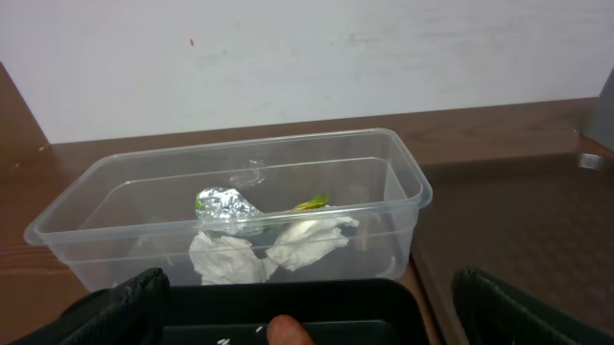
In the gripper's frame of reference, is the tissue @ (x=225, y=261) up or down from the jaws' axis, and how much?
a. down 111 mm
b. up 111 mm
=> a
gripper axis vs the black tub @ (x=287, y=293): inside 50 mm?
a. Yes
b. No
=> b
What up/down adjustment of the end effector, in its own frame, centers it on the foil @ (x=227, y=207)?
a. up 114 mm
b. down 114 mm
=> b
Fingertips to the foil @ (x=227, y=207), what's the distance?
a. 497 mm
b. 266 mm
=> b
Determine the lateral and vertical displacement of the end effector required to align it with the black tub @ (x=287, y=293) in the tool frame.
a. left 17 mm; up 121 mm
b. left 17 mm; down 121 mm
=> b
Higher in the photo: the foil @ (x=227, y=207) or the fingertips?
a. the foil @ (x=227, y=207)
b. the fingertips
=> a
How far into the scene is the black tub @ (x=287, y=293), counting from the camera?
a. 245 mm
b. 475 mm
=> a
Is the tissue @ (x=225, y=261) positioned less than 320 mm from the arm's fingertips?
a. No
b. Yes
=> b
